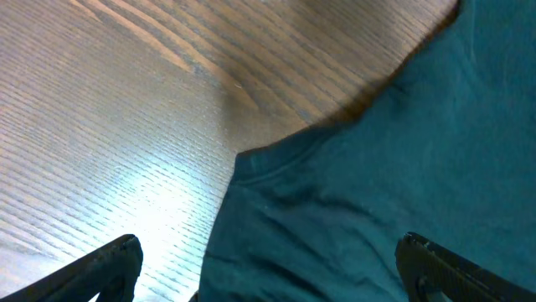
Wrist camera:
**Question:** Should the TCP slide left or right to align with the garment at (423, 170)?
(a) left
(b) right
**Answer:** (b) right

**Question:** How much reach is still needed along the approach axis to get level with the garment at (423, 170)?
(a) 74 mm
(b) 36 mm
(c) 150 mm
(d) 305 mm
**Answer:** (c) 150 mm

